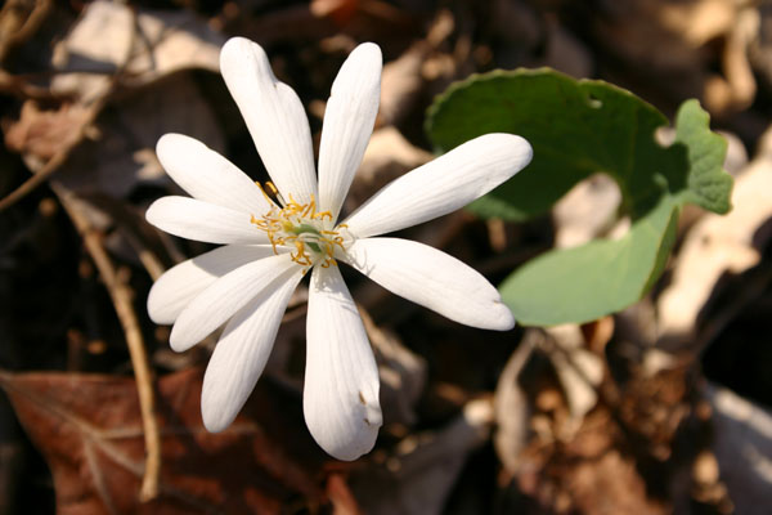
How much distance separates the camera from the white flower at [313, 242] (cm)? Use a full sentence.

From the viewpoint of this photo, the white flower at [313, 242] is 11.7 centimeters away.

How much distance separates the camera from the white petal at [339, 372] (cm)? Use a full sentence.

From the viewpoint of this photo, the white petal at [339, 372] is 10.9 centimeters away.

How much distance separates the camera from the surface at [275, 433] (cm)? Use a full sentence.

From the viewpoint of this photo, the surface at [275, 433] is 13.4 centimeters away.

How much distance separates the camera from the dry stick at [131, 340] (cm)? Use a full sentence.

From the viewpoint of this photo, the dry stick at [131, 340] is 13.3 centimeters away.

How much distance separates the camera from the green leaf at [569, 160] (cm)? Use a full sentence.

From the viewpoint of this photo, the green leaf at [569, 160] is 13.6 centimeters away.

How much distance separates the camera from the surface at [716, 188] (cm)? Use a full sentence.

From the viewpoint of this photo, the surface at [716, 188] is 11.9 centimeters away.

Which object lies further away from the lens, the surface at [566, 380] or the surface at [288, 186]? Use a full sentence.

Checking the surface at [566, 380] against the surface at [288, 186], the farther from the camera turns out to be the surface at [566, 380].

